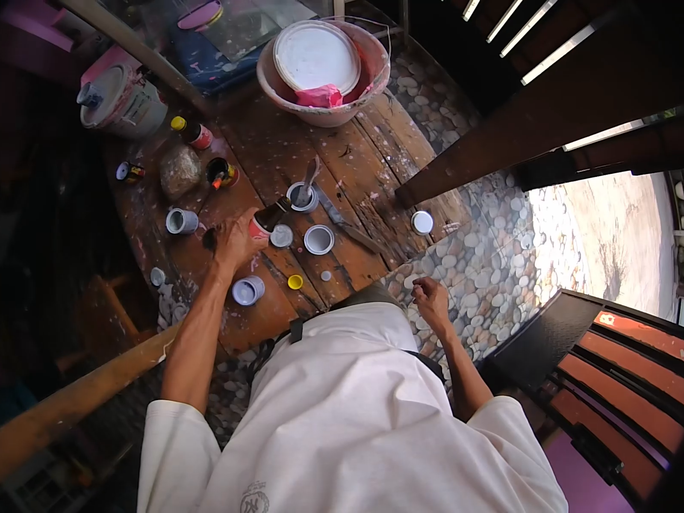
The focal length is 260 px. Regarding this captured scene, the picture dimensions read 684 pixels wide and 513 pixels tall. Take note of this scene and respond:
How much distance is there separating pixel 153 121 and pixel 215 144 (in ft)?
0.757

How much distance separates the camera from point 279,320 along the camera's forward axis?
1.866 feet

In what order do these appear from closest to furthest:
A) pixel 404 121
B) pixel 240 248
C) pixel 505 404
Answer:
pixel 505 404
pixel 240 248
pixel 404 121

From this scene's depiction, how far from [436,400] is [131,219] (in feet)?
2.692

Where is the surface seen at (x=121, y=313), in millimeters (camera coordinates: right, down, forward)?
(-687, 177, 595)

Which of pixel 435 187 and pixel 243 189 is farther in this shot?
pixel 243 189

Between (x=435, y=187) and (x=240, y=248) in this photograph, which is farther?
(x=240, y=248)

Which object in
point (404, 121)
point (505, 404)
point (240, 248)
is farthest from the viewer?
point (404, 121)

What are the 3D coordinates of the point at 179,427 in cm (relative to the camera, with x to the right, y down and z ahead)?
(-16.9, 18.4, 19.6)

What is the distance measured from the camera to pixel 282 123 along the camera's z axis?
0.543m

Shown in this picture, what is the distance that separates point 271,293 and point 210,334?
0.821ft

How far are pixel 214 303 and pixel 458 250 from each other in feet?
4.091

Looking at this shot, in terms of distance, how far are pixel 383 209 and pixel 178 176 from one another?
0.465m

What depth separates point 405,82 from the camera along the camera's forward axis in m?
1.237

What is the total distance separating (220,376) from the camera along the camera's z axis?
1322 mm

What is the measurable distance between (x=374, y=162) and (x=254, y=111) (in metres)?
0.313

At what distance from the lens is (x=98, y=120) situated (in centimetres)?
33.8

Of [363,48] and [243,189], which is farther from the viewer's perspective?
[243,189]

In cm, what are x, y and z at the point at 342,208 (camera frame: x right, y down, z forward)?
(0.2, -10.2, 55.9)

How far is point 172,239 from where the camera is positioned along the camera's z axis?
55.5cm

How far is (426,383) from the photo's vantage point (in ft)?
1.088

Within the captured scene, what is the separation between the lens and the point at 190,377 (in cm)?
26.4

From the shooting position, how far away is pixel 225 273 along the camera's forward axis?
36.7 centimetres
